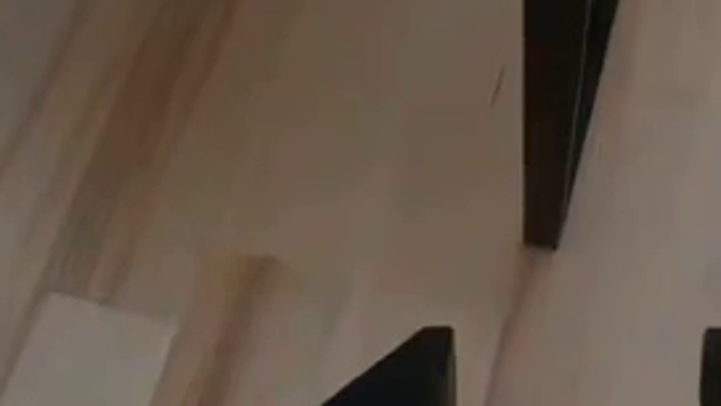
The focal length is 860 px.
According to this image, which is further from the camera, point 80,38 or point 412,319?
point 80,38

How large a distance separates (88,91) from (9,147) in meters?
0.030

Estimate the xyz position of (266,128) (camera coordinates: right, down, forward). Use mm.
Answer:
(-28, -23, 284)

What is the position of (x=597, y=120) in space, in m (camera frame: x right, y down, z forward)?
(0.076, -0.027, 0.269)

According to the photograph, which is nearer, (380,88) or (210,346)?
(210,346)

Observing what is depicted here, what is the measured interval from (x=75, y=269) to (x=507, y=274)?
130mm

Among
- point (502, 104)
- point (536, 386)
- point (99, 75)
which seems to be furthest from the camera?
point (99, 75)

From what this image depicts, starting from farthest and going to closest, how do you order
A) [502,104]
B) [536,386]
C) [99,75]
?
1. [99,75]
2. [502,104]
3. [536,386]

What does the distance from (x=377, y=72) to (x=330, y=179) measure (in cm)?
4.0

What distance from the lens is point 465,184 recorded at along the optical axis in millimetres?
267

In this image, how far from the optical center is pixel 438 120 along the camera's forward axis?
10.87 inches

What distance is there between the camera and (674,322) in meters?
0.243

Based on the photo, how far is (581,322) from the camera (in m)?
0.247

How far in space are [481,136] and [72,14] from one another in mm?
143

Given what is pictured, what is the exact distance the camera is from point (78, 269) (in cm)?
27.6

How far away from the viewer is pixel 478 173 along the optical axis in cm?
26.8

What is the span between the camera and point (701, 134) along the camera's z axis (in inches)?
10.32

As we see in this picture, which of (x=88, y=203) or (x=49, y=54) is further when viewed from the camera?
(x=49, y=54)

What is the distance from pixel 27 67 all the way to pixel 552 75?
0.681 feet

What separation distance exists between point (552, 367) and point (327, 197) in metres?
0.087

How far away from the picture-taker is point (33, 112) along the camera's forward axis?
29.7 centimetres

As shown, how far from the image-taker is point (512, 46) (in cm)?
28.2

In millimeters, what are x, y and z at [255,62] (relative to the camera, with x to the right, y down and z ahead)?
(-33, -46, 292)
